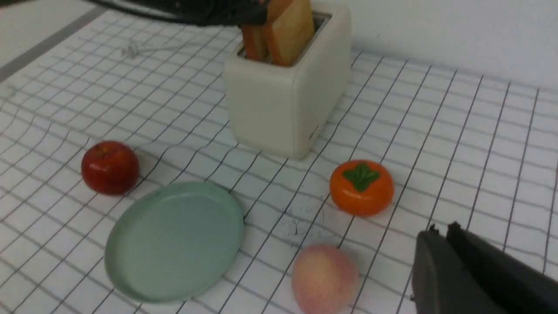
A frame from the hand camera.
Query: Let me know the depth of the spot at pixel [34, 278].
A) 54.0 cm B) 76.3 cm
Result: A
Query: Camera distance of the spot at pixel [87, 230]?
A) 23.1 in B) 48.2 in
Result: A
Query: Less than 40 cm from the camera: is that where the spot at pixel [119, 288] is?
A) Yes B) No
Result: B
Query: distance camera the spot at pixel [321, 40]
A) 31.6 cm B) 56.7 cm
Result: B
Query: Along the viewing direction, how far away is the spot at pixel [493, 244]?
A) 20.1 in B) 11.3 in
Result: A
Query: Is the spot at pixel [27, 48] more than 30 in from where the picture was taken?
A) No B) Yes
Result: B
